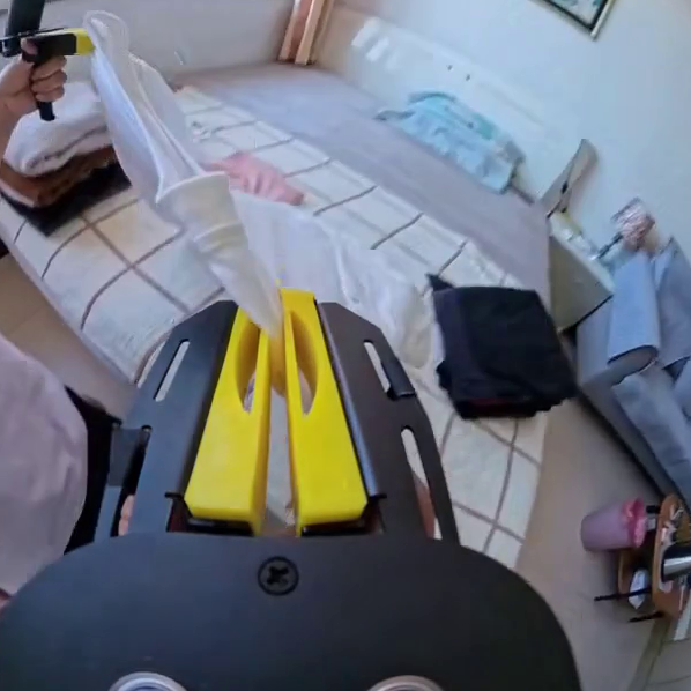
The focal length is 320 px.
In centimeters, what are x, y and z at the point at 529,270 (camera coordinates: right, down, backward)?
(74.5, -28.4, -118.7)

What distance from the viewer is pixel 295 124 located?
3.819 feet

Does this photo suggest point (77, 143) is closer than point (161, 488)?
No

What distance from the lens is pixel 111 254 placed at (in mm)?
564

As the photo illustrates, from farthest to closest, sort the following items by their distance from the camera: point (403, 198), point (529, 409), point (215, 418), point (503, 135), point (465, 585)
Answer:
point (503, 135), point (403, 198), point (529, 409), point (215, 418), point (465, 585)

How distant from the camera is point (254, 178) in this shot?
812 mm

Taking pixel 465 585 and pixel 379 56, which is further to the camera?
pixel 379 56

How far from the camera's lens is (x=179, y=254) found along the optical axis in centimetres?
62.4

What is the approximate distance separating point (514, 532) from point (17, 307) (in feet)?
6.078

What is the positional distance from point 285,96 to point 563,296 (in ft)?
6.454

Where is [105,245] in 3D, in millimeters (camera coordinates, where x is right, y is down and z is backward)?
(-525, -225, -568)

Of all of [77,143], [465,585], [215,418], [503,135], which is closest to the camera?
[465,585]

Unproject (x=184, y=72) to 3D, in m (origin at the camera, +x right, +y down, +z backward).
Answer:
(-0.758, -1.413, -1.158)

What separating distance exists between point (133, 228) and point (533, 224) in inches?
68.50

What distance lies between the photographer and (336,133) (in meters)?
1.237

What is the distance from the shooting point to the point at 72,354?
93.6 cm

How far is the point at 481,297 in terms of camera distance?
78.5 cm

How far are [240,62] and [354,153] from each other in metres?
1.117

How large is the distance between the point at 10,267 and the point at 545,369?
6.774ft

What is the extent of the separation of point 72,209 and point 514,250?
4.956 feet

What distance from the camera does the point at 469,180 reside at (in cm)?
147.6

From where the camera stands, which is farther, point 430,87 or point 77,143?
point 430,87

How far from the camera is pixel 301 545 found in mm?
50
